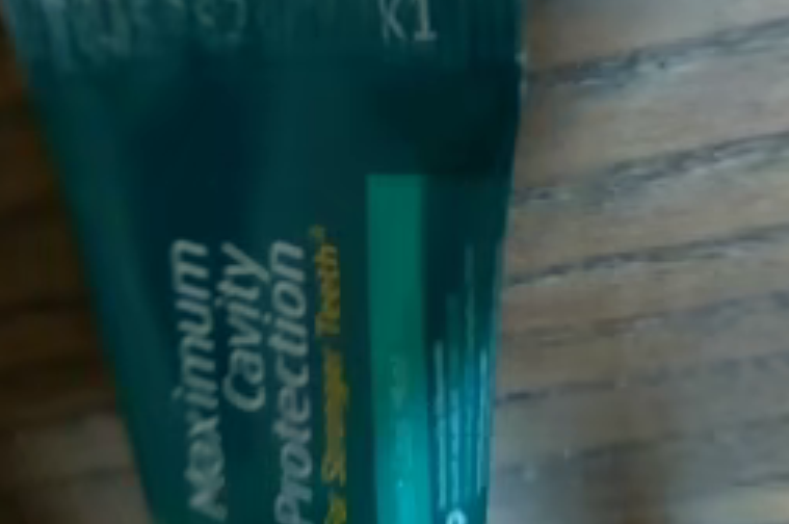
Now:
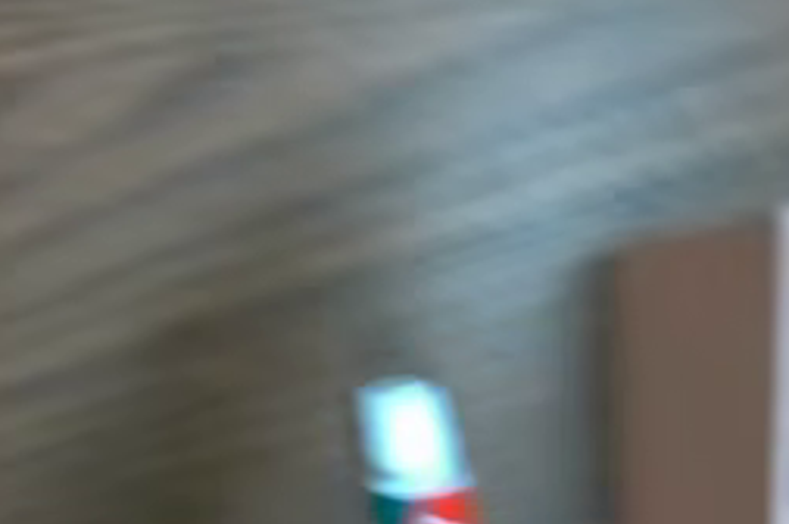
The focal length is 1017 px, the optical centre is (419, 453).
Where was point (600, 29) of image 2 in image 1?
out of view
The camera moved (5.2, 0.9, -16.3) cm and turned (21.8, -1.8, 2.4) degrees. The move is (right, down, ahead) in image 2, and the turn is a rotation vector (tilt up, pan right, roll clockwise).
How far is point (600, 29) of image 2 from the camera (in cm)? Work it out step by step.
Match in image 1: out of view, so can't triangulate
Depth by eye: about 22.7 cm
